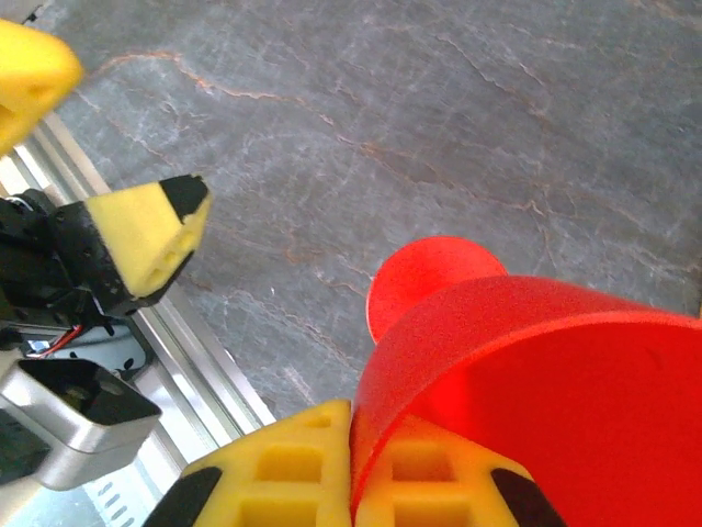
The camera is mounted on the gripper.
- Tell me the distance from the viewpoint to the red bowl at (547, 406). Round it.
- Approx. 12 cm.
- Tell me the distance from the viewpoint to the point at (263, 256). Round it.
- Approx. 33 cm.
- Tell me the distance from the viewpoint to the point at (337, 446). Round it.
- Approx. 7 cm.
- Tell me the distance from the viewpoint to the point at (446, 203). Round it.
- Approx. 31 cm.
